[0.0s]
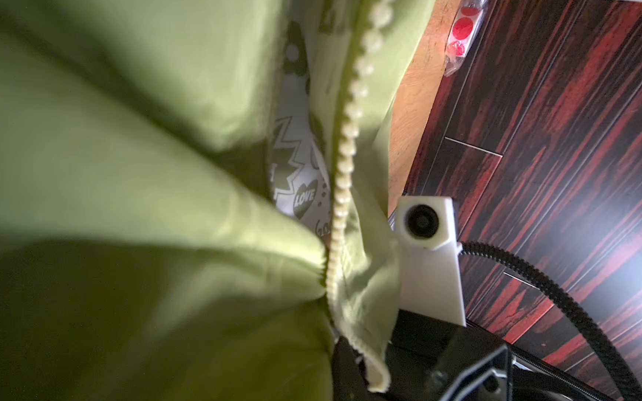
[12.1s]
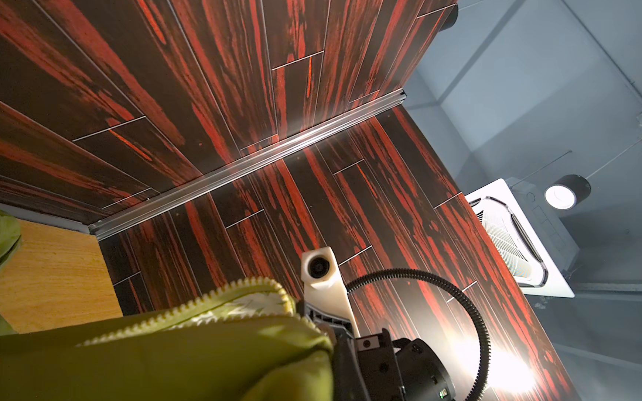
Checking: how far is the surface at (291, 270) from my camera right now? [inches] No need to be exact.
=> Somewhere near 26 in.
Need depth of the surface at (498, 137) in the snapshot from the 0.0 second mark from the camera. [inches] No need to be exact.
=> Depth: 18 in.
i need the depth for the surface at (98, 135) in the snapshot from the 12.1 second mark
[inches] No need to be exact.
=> 16 in.
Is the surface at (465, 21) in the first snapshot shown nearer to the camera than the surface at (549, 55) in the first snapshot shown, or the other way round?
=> The surface at (465, 21) in the first snapshot shown is nearer.
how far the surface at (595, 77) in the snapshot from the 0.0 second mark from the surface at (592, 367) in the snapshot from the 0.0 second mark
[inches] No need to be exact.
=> That's roughly 23 in.
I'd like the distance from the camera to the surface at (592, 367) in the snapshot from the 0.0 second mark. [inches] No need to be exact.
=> 21 in, roughly.
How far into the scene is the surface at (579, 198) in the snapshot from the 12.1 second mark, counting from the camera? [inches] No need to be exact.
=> The camera is 55 in from the surface at (579, 198) in the snapshot from the 12.1 second mark.
